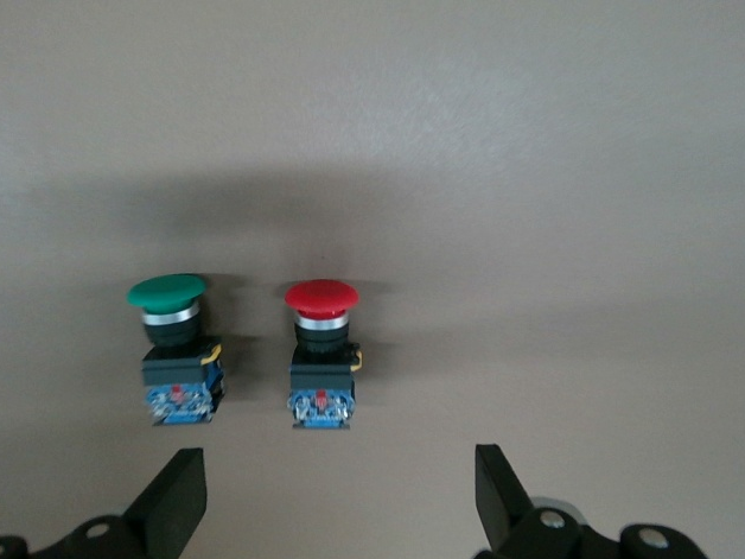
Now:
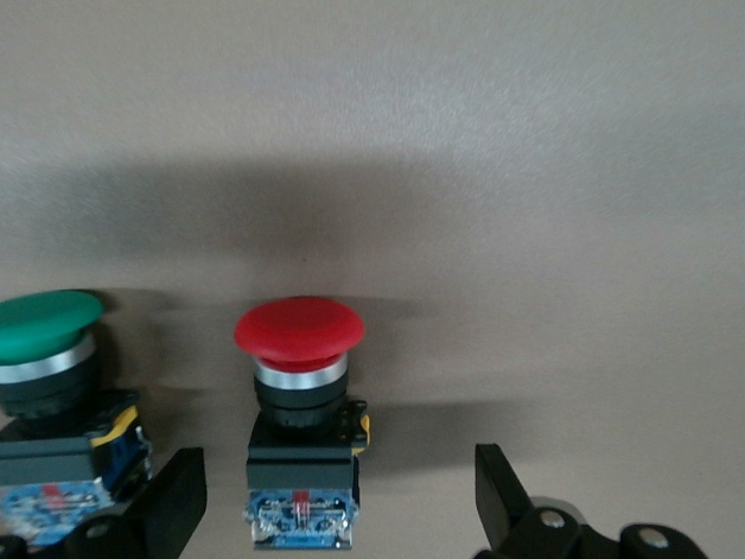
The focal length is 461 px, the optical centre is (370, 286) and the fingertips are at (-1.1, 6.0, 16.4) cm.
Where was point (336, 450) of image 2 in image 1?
[342, 367]
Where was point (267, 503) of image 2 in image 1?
[301, 399]
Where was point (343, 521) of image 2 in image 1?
[345, 411]
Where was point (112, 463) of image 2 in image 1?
[208, 377]
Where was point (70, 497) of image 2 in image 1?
[187, 393]
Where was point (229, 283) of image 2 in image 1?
[277, 269]
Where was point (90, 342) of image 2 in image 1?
[197, 305]
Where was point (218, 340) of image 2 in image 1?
[269, 305]
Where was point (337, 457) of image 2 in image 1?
[342, 371]
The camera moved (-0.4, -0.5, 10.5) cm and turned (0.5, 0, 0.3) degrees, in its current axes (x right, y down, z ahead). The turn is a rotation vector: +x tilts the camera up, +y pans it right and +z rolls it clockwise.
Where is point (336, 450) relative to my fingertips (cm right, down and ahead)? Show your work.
Same point in image 1: (342, 367)
Lens distortion: small
With the camera's turn undone = (342, 367) rotated by (-0.5, 0, -0.3) degrees = (342, 371)
Parallax in y = 371 − 450 = -79 px
Pixels from centre = 371 − 286 = 85 px
Depth = (focal length × move down − pixels from centre × move ahead) / parallax = (461 × (-0.5) − 85 × 10.5) / (-79) = (-230.5 − 892.5) / (-79) = -1123 / (-79) = 14.2 cm
Right of the camera = (x − centre x) × depth / focal length = (336 − 370) × 14.2 / 461 = -1.0 cm
Down from the camera = (y − centre y) × depth / focal length = (450 − 286) × 14.2 / 461 = 5.1 cm
From the fingertips = (right, down, depth) − fingertips = (-1.0, 5.1, 14.2) − (-1.1, 6.0, 16.4) = (0.1, -0.9, -2.2) cm
Is that point where the fingertips would close? maybe
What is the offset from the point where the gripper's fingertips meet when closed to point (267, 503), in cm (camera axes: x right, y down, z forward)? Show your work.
Same point in image 1: (301, 399)
Lens distortion: small
With the camera's turn undone = (301, 399) rotated by (-0.5, 0, -0.3) degrees = (301, 404)
Parallax in y = 404 − 503 = -99 px
Pixels from centre = 404 − 286 = 118 px
Depth = (focal length × move down − pixels from centre × move ahead) / parallax = (461 × (-0.5) − 118 × 10.5) / (-99) = (-230.5 − 1239) / (-99) = -1469.5 / (-99) = 14.8 cm
Right of the camera = (x − centre x) × depth / focal length = (267 − 370) × 14.8 / 461 = -3.3 cm
Down from the camera = (y − centre y) × depth / focal length = (503 − 286) × 14.8 / 461 = 7.0 cm
From the fingertips = (right, down, depth) − fingertips = (-3.3, 7.0, 14.8) − (-1.1, 6.0, 16.4) = (-2.2, 1.0, -1.6) cm
Is that point where the fingertips would close? maybe
